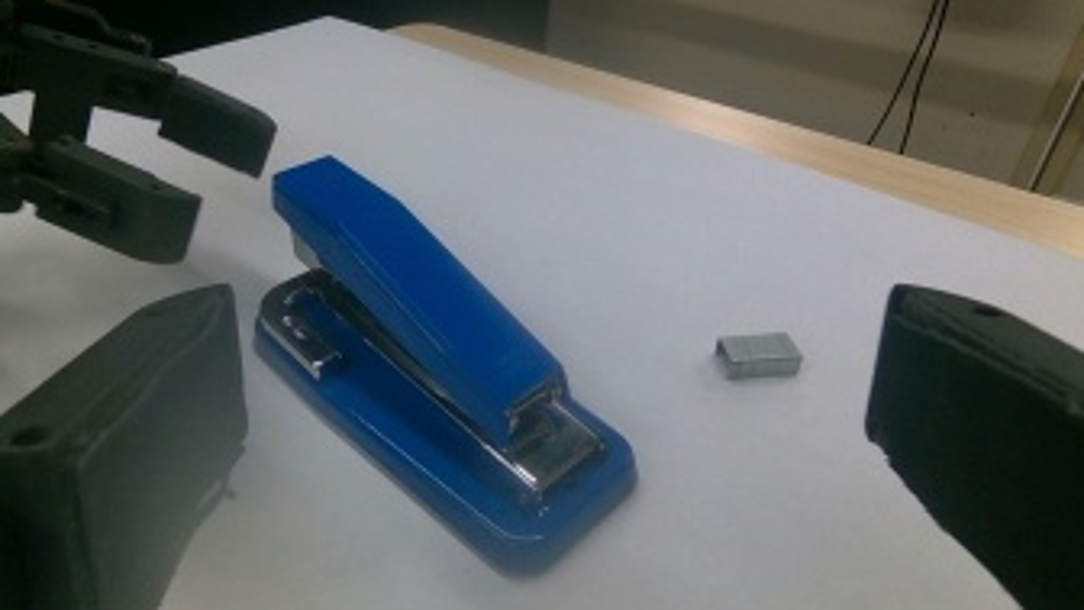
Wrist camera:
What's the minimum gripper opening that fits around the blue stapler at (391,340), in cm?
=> 5.8 cm
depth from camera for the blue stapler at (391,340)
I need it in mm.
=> 207 mm
